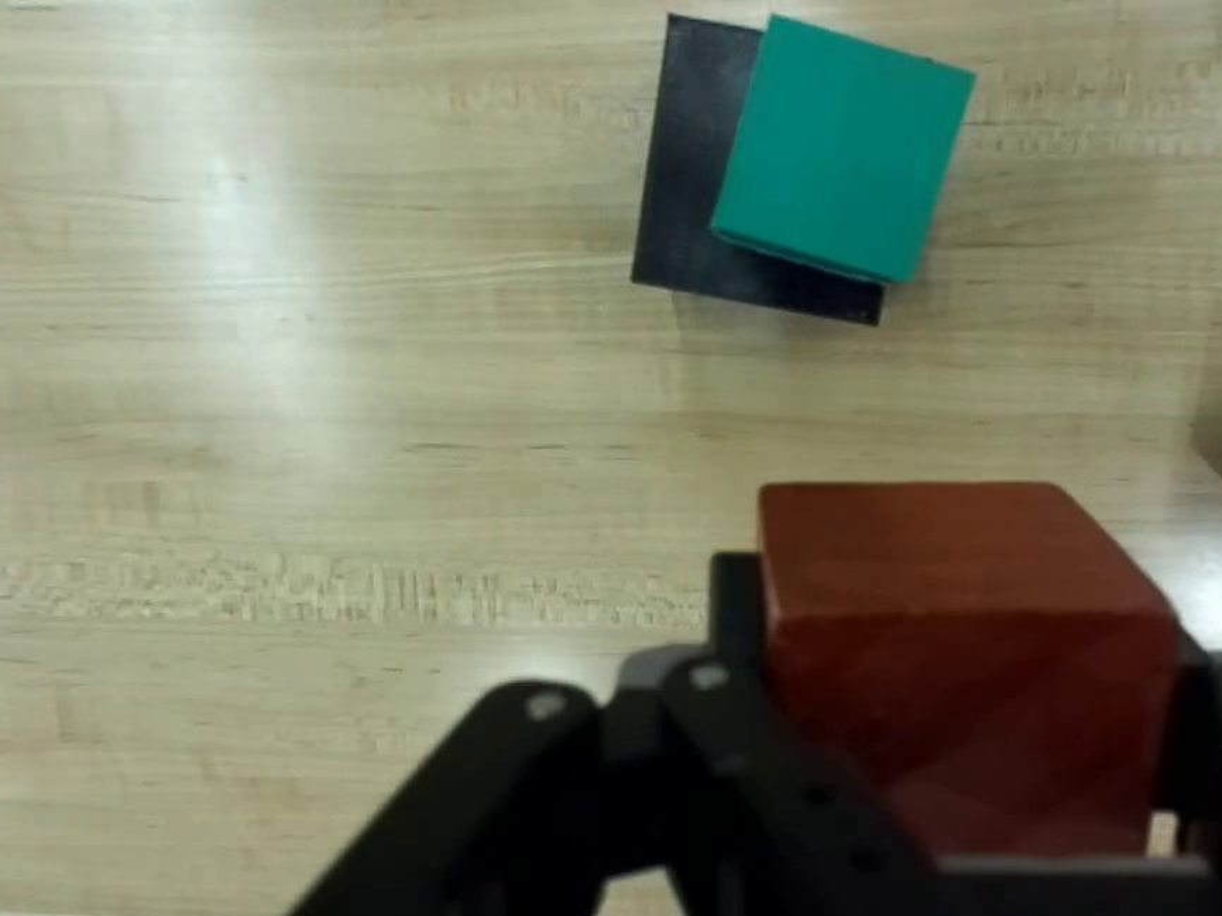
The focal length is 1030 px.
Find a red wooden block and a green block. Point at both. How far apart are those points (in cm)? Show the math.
Red wooden block: at (975, 630), depth ≈ 12.8 cm
Green block: at (855, 107), depth ≈ 21.5 cm
Difference across the image ≈ 9.8 cm
Depth difference = 21.5 − 12.8 = 8.7 cm
Straight-line distance = √(difference across the image² + depth difference²) = √(9.8² + 8.7²) = 13.1 cm
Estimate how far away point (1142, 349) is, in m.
0.331
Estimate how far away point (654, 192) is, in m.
0.265
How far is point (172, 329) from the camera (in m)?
0.358
